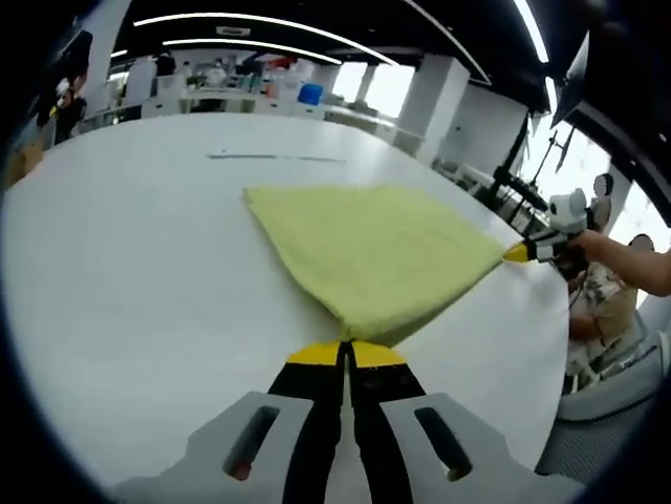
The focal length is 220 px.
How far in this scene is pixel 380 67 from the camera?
4259 mm

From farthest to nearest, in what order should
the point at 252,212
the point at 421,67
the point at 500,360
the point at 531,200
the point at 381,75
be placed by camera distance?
1. the point at 381,75
2. the point at 421,67
3. the point at 531,200
4. the point at 252,212
5. the point at 500,360

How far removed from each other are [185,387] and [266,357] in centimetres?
5.6

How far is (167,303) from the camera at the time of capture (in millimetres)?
114

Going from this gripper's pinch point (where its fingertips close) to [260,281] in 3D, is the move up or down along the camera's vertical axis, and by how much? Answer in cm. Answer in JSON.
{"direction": "up", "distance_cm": 2.5}

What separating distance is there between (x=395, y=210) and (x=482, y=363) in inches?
9.22

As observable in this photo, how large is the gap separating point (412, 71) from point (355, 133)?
182.89 inches

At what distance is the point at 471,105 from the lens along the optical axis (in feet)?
11.119

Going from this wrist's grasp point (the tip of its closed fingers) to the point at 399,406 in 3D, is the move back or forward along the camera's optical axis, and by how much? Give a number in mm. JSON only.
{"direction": "back", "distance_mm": 65}

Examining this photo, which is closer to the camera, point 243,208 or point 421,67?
point 243,208

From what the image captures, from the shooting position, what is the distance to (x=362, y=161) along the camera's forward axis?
0.520m

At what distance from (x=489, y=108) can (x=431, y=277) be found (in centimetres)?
496.3

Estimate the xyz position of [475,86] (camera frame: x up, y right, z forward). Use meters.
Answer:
(3.416, 2.771, 3.173)

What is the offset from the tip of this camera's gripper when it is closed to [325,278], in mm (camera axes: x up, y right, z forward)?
(27, -12, 47)

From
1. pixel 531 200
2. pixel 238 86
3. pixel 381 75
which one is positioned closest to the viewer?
pixel 531 200

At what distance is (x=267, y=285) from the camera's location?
15.8 centimetres

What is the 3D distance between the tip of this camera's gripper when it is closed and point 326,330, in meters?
0.021

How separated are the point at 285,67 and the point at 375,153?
19.514 ft

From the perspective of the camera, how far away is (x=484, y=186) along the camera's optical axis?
1751 millimetres

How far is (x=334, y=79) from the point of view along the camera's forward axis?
530.9 cm

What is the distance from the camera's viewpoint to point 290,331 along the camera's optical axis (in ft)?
0.442

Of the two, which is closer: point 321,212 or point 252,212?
point 252,212

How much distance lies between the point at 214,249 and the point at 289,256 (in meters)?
0.068

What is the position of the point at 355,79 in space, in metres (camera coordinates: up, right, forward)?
(4.654, 0.306, 4.868)

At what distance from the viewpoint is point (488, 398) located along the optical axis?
0.388 ft

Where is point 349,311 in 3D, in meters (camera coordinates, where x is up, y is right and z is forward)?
(-0.043, 0.003, 0.149)
